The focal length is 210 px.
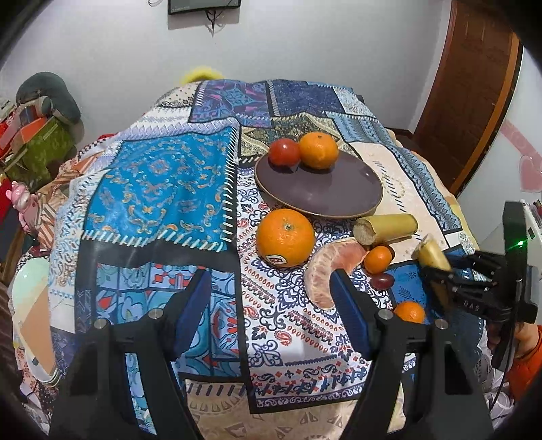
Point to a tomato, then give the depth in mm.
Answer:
(285, 151), 295 mm

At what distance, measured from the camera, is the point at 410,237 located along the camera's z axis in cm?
25.7

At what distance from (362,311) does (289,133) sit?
393 mm

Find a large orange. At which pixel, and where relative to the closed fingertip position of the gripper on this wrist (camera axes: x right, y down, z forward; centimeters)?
[285,238], offset (1.3, -1.6, 6.6)

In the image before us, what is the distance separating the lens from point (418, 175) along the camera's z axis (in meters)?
0.350

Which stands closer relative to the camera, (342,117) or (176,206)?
(176,206)

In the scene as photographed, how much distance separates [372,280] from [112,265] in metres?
0.298

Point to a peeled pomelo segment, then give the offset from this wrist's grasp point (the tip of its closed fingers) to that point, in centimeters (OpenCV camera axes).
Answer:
(325,271), offset (5.3, 1.8, 6.6)

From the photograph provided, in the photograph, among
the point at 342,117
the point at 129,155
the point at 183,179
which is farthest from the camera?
the point at 342,117

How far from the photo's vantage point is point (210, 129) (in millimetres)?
381

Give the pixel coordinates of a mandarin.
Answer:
(318,150)

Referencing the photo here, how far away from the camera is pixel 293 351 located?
155 mm

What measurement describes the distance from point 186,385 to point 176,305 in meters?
0.130

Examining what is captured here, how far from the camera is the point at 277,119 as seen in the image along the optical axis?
450 millimetres

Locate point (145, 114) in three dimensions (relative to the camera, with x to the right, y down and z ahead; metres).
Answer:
(-0.291, -0.240, 0.373)

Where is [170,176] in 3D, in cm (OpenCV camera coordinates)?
(-14.3, -5.9, 26.7)

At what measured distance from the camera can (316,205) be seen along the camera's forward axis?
0.264 m

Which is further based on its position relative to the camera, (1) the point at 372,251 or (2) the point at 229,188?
(2) the point at 229,188

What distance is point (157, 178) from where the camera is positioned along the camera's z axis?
0.257m

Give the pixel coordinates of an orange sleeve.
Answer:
[523, 359]

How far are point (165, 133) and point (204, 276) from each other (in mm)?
379

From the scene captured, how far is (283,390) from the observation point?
0.419 feet
